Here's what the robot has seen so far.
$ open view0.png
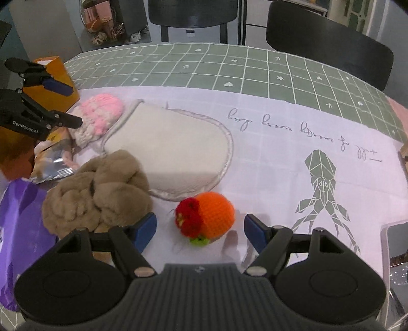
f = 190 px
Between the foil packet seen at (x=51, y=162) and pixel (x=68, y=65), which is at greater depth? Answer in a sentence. Of the foil packet seen at (x=51, y=162) and pixel (x=68, y=65), the one sitting further away is pixel (x=68, y=65).
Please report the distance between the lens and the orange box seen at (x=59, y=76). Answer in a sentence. The orange box seen at (x=59, y=76) has a depth from the camera of 26.1 cm.
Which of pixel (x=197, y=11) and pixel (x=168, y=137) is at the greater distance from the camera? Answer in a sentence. In terms of distance to the camera, between pixel (x=197, y=11) and pixel (x=168, y=137) the larger belongs to pixel (x=197, y=11).
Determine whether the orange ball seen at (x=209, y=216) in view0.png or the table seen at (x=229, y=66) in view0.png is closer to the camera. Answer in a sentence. Between the orange ball seen at (x=209, y=216) in view0.png and the table seen at (x=229, y=66) in view0.png, the one closer to the camera is the orange ball.
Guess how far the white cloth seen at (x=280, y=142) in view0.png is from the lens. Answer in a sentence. From the look of it, the white cloth seen at (x=280, y=142) in view0.png is 23.5 cm from the camera.
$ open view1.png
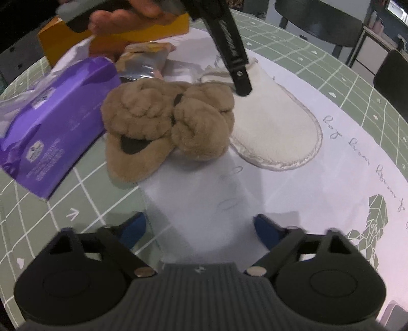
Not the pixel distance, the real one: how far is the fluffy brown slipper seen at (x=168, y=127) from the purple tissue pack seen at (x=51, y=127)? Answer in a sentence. The real-world distance between the fluffy brown slipper seen at (x=168, y=127) and the purple tissue pack seen at (x=51, y=127) is approximately 11.2 cm.
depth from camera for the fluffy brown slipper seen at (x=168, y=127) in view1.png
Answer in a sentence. The photo places the fluffy brown slipper seen at (x=168, y=127) in view1.png at a depth of 15.9 cm.
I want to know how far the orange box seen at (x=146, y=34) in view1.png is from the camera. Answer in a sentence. From the lens, the orange box seen at (x=146, y=34) in view1.png is about 29.7 cm away.
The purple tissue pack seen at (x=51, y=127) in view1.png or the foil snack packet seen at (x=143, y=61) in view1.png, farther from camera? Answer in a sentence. Seen from the camera, of the purple tissue pack seen at (x=51, y=127) in view1.png and the foil snack packet seen at (x=143, y=61) in view1.png the further one is the foil snack packet.
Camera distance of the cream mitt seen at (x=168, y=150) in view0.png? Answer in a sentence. The distance from the camera to the cream mitt seen at (x=168, y=150) in view0.png is 23.6 cm.
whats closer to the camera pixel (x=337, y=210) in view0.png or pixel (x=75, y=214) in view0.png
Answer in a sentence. Of pixel (x=337, y=210) in view0.png and pixel (x=75, y=214) in view0.png, the one in front from the camera's view is pixel (x=75, y=214) in view0.png.
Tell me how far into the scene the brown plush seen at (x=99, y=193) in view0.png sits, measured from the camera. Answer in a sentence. Measured from the camera, the brown plush seen at (x=99, y=193) in view0.png is 15.5 cm away.
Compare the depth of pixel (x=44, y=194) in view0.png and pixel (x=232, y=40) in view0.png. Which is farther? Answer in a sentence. Comparing pixel (x=232, y=40) in view0.png and pixel (x=44, y=194) in view0.png, the more distant object is pixel (x=232, y=40) in view0.png.
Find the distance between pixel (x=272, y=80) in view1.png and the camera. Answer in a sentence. From the lens, pixel (x=272, y=80) in view1.png is about 23.3 cm away.
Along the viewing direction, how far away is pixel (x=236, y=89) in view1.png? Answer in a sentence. Pixel (x=236, y=89) in view1.png lies at roughly 19.3 cm from the camera.
